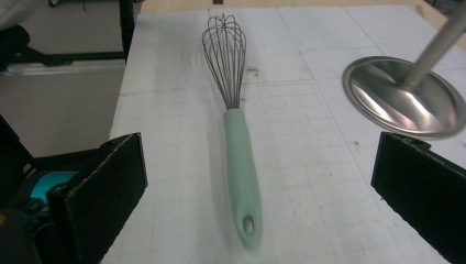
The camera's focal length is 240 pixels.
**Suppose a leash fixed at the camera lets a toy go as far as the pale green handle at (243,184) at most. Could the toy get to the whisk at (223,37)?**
No

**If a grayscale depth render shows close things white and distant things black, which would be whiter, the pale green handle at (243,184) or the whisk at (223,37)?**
The pale green handle

